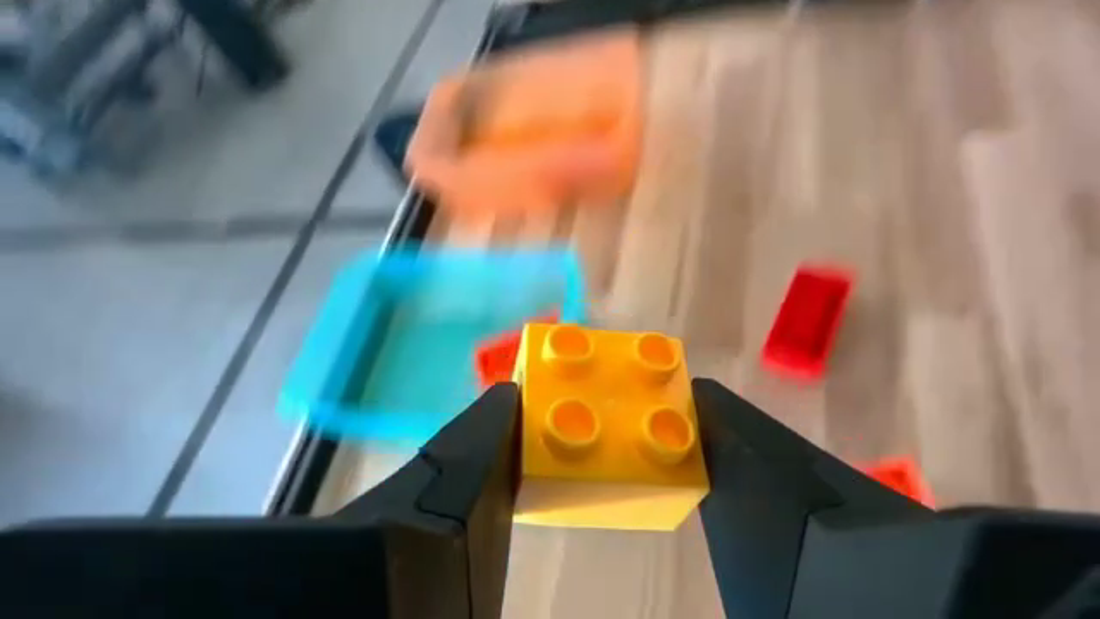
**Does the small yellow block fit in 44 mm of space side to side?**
Yes.

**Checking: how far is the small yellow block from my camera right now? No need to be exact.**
91 mm.

